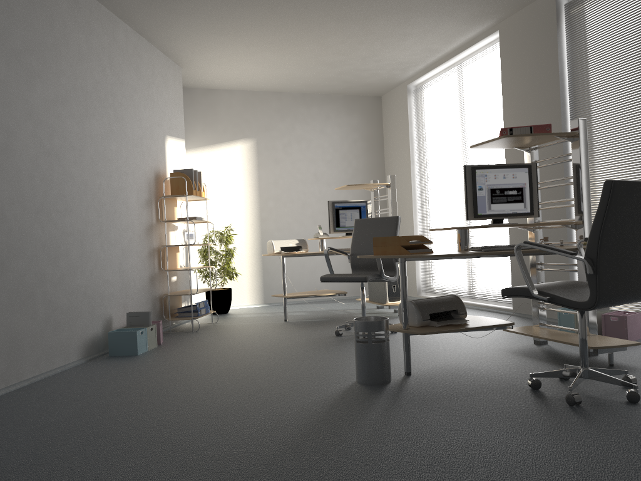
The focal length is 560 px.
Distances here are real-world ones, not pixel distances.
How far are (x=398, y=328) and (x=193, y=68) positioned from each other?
4.61 meters

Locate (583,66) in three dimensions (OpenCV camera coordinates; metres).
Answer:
(2.25, -1.49, 4.77)

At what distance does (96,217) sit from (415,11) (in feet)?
11.4

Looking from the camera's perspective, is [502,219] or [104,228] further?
[104,228]

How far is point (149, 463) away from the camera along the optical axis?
2161mm

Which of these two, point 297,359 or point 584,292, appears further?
point 297,359

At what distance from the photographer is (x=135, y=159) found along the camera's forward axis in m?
5.32

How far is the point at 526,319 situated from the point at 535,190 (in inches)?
76.4

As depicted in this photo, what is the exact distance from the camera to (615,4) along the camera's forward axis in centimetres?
444

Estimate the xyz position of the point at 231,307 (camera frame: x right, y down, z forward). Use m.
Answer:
(-1.21, 0.90, 7.53)

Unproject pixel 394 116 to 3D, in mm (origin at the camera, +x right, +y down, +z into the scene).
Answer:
(1066, -1785, 7975)

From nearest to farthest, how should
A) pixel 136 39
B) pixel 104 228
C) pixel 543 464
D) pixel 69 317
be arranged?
pixel 543 464, pixel 69 317, pixel 104 228, pixel 136 39

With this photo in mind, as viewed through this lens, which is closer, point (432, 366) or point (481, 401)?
point (481, 401)

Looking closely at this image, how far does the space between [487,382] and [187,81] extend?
18.3ft

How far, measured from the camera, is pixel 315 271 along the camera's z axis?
313 inches

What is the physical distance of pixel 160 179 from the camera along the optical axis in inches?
231

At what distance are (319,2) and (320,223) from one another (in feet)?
11.6

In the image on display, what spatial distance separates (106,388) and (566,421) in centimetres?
258

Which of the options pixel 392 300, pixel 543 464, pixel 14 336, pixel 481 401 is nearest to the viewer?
pixel 543 464

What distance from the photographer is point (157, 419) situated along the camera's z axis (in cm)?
272

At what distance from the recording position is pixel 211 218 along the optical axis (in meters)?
7.49

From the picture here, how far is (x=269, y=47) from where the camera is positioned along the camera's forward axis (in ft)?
19.9

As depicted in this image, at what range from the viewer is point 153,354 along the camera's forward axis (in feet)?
14.6
